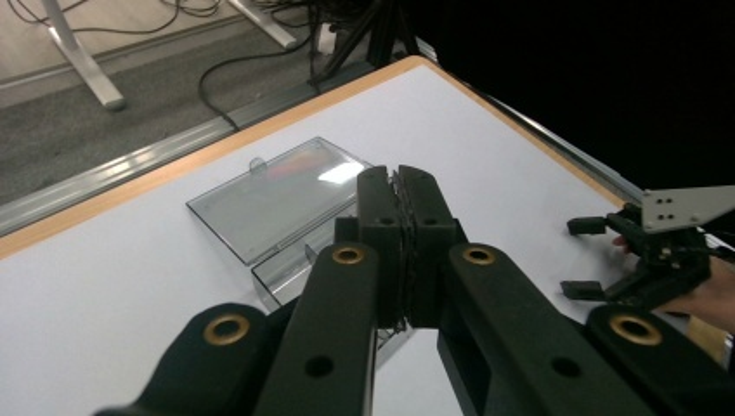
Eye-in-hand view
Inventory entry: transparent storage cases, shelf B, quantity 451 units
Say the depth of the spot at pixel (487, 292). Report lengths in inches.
Its depth is about 2.6 inches.
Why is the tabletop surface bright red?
It's actually white, not red.
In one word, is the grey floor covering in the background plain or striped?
Plain
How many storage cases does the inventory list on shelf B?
451 units
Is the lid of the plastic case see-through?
Yes, it's transparent.
